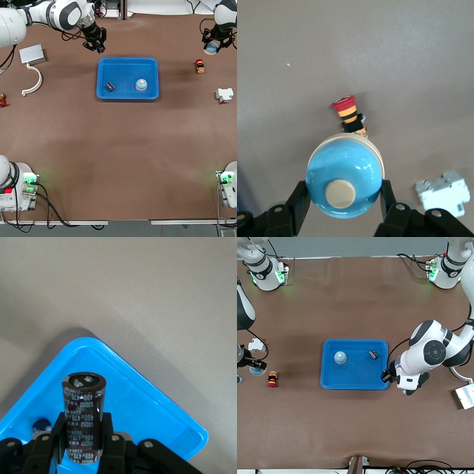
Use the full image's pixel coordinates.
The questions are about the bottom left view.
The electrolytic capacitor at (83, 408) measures 2.5 centimeters across.
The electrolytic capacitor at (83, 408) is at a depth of 12.0 centimeters.
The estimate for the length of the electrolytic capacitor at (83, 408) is 6.5 centimeters.
